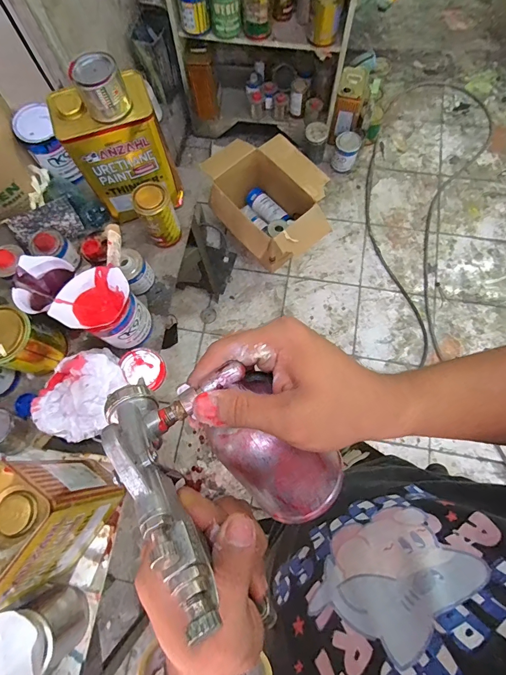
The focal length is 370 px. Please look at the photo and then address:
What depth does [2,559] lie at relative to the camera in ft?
1.39

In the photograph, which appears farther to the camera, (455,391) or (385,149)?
(385,149)

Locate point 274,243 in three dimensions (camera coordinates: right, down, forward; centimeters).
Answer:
(7.8, -34.3, 133.5)

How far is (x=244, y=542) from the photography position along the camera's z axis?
0.19 m

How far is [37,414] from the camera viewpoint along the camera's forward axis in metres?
0.67

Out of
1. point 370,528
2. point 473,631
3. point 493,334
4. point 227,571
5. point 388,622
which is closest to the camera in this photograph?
point 227,571

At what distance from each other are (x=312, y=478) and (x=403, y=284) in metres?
1.46

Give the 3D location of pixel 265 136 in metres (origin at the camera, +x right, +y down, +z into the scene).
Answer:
(0.057, -0.949, 1.734)

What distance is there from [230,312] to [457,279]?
98.0cm

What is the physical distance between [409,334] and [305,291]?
0.45m

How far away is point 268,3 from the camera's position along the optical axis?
127.1cm

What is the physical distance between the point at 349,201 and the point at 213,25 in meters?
0.86

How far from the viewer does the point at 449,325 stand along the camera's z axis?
150.3 centimetres

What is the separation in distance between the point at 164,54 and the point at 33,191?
103.8cm

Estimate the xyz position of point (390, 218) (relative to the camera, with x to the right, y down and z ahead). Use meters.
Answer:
(0.619, -0.538, 1.660)

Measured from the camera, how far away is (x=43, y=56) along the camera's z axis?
3.525 ft

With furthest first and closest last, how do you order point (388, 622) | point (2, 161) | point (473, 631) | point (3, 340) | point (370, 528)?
point (2, 161), point (3, 340), point (370, 528), point (388, 622), point (473, 631)

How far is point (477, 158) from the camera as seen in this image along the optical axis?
1.74 metres

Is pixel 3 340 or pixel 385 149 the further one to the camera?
pixel 385 149

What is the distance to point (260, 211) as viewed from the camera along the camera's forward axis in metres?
1.61

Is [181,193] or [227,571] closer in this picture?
[227,571]

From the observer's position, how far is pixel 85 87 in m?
0.56

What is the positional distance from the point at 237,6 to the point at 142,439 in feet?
5.22
